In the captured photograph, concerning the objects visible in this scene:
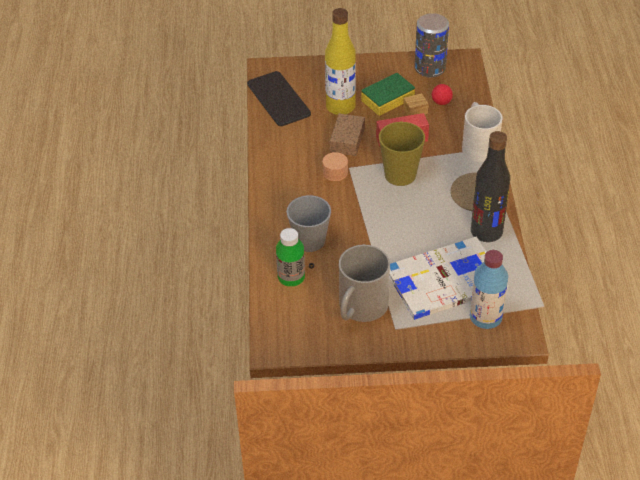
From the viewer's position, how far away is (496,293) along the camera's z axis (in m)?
1.982

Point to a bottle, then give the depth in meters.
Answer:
[491, 192], 2.093 meters

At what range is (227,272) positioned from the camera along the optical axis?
3.130m

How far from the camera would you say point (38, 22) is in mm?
3882

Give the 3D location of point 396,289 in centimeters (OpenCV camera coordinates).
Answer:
(13.5, 8.7, 211.1)

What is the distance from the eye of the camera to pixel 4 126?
139.28 inches

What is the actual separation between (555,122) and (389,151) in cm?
141.8

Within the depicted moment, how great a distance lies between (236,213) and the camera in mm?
3276

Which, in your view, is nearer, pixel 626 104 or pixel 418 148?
pixel 418 148

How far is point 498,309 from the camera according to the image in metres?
2.018

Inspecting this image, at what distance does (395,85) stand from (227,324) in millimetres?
862

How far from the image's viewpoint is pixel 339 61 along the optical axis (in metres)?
2.336

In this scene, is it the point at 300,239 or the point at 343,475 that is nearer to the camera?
the point at 343,475

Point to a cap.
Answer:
[335, 166]

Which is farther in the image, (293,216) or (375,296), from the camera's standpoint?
(293,216)

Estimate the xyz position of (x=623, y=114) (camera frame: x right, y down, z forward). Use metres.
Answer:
(0.893, -0.369, 3.526)

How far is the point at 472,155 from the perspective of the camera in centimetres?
232.5

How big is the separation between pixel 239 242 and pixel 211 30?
0.937 m

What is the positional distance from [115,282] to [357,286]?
49.72 inches
